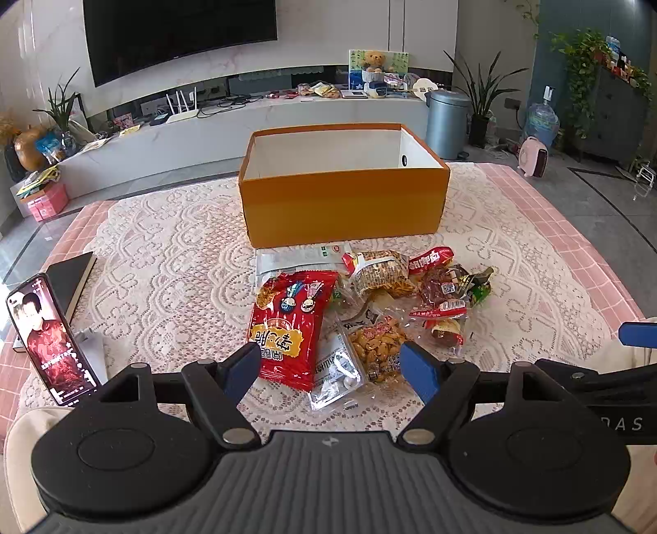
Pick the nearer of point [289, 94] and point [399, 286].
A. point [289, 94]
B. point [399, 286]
B. point [399, 286]
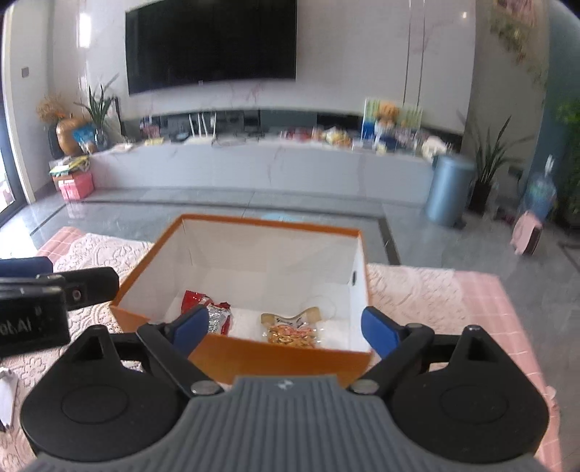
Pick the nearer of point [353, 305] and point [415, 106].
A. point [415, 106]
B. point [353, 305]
B. point [353, 305]
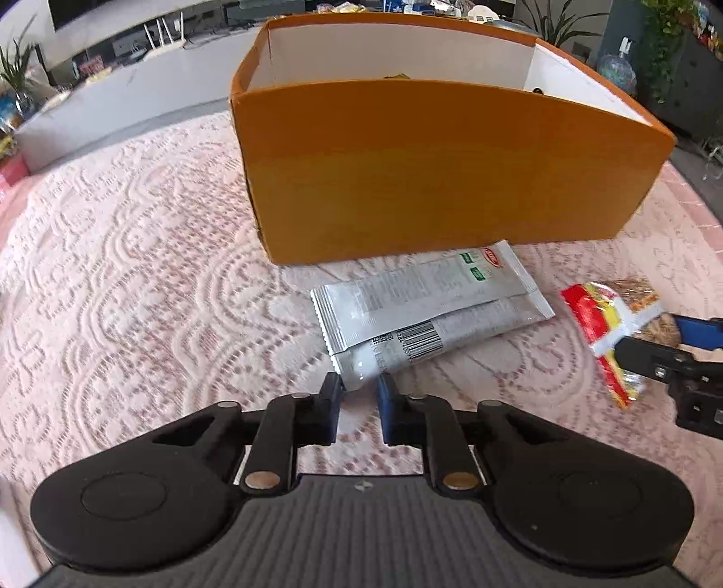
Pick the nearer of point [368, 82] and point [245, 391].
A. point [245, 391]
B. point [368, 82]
B. point [368, 82]
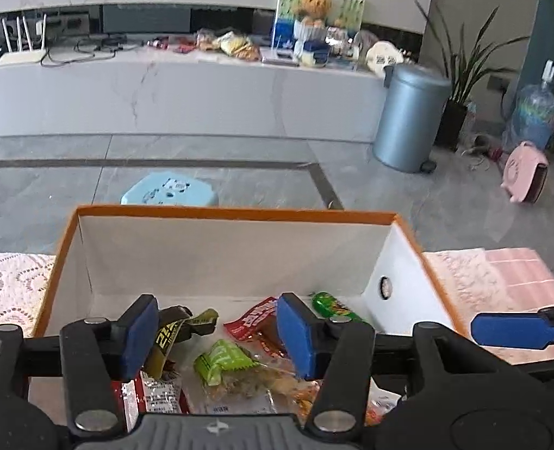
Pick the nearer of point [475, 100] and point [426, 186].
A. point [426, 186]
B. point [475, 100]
A. point [426, 186]
